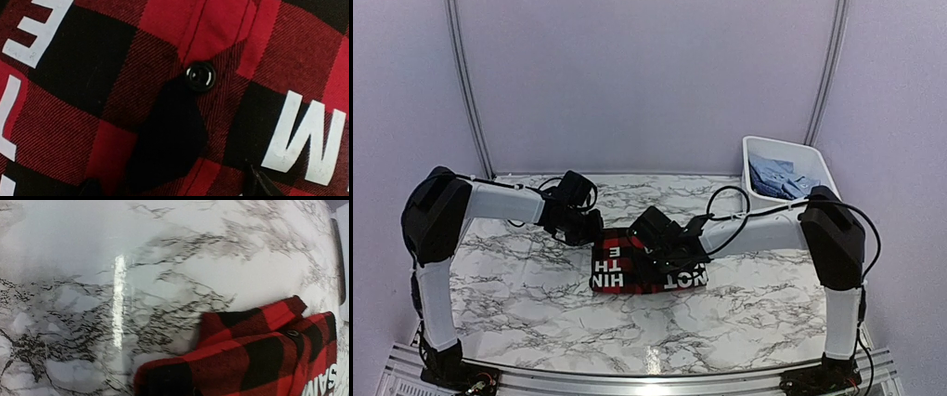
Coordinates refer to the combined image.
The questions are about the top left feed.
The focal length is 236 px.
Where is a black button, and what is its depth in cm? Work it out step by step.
Location: (200, 76)
Opposite edges: (184, 77), (214, 77)
Apparent span = 214 − 184 = 30 px
Physical span ≈ 1.1 cm
Depth = focal length × physical span / apparent span = 236 × 1.1 / 30 = 8.7 cm
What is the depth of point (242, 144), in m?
0.087
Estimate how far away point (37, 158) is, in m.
0.084
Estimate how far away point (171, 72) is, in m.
0.091
